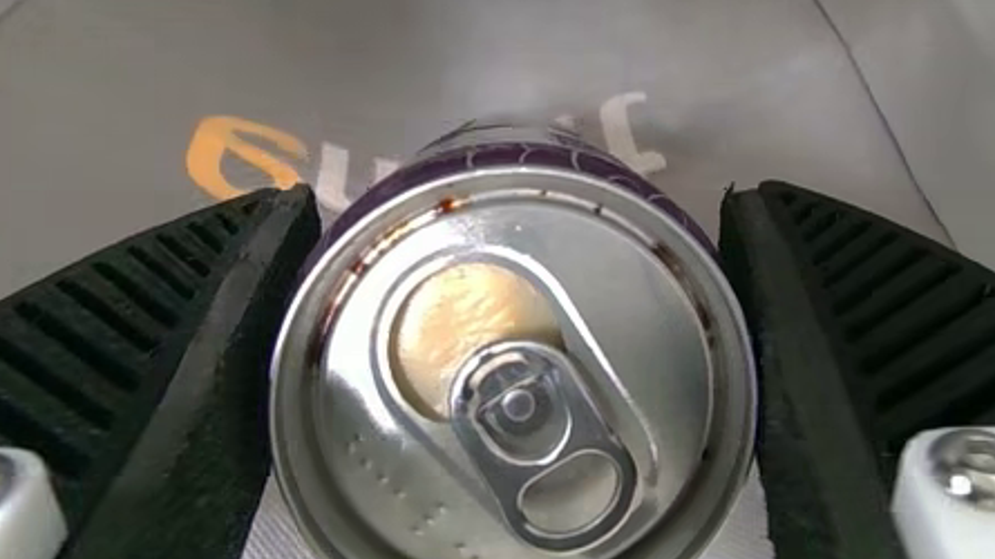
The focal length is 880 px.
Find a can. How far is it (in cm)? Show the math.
Location: (517, 387)
Edge pixels: (314, 259), (718, 528)
Span in the image = sqrt((718 - 314)**2 + (528 - 259)**2) = 485 px
Real span ~ 5.5 cm
Distance = focal length * real span / span in the image = 880 * 5.5 / 485 = 10.0 cm
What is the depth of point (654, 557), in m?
0.10
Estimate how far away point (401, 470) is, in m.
0.10
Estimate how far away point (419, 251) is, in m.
0.10
